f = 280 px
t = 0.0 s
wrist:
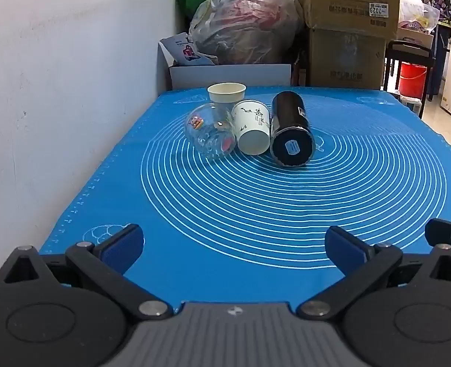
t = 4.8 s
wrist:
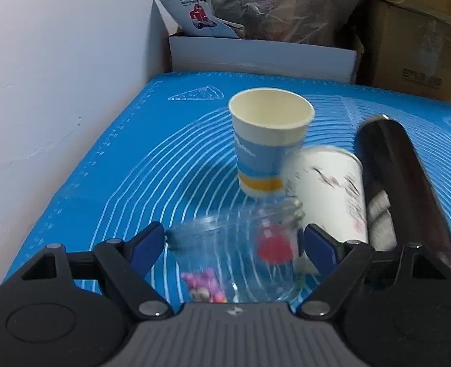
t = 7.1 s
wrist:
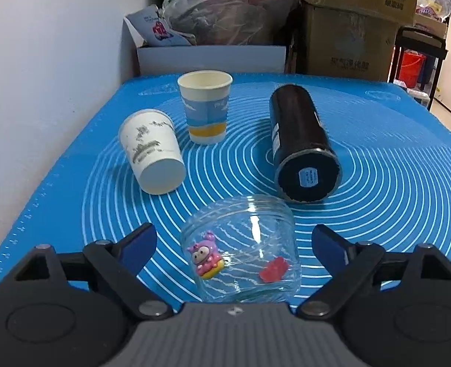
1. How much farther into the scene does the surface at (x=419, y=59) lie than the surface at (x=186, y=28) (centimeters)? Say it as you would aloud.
One hundred eleven centimetres.
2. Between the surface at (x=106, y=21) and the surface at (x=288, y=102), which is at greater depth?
The surface at (x=106, y=21).
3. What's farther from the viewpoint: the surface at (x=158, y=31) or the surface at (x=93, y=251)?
The surface at (x=158, y=31).
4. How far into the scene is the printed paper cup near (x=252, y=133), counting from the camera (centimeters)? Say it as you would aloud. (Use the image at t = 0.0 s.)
Forty-one centimetres.
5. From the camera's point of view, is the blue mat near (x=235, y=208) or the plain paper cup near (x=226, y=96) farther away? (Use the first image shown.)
The plain paper cup.
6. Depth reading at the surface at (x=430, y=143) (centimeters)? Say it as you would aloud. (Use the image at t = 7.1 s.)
Thirty-six centimetres.
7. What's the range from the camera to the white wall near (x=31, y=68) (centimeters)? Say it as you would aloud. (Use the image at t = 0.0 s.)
Twenty-seven centimetres.
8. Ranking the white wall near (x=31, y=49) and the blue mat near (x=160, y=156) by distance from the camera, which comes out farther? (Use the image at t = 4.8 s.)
The blue mat.
